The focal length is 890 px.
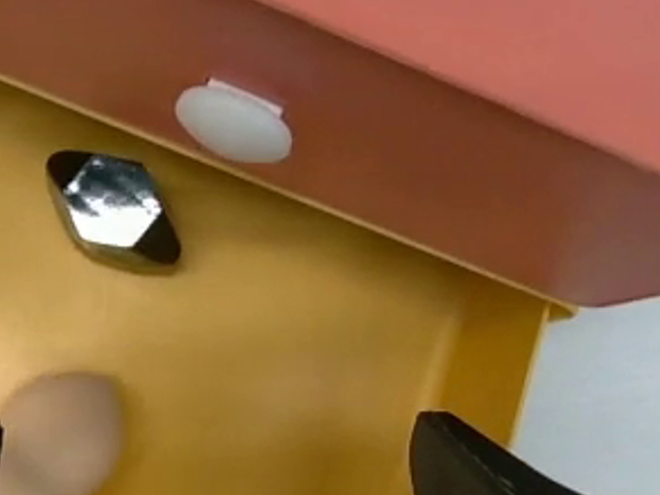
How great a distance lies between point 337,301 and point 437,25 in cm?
14.7

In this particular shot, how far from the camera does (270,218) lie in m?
0.270

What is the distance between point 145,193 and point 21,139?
4.8 centimetres

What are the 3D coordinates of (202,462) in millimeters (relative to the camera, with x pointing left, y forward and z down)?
(38, 254, 63)

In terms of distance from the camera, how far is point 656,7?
146mm

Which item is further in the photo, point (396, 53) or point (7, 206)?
point (7, 206)

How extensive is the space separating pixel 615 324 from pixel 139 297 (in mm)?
217

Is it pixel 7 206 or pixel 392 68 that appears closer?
pixel 392 68

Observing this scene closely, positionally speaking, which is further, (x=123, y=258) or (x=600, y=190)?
(x=123, y=258)

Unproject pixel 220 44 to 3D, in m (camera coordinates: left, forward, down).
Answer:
(0.018, 0.143, -0.032)

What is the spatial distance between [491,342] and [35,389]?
0.420 feet

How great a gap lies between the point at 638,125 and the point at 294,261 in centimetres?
14.4

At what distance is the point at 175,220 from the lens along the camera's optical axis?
0.858 ft

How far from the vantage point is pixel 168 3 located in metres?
0.136

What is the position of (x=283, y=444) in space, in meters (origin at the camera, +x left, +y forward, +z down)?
(0.014, 0.261, 0.059)

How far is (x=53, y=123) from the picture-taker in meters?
0.256

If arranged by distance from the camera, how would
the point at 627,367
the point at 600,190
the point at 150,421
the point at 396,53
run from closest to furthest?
the point at 396,53 < the point at 600,190 < the point at 150,421 < the point at 627,367

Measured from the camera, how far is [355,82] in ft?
0.465

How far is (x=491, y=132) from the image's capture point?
0.473ft

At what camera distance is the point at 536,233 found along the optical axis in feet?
0.584

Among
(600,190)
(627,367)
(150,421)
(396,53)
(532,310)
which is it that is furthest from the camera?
(627,367)

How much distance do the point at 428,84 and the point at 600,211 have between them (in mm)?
43

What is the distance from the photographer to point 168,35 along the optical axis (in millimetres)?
145
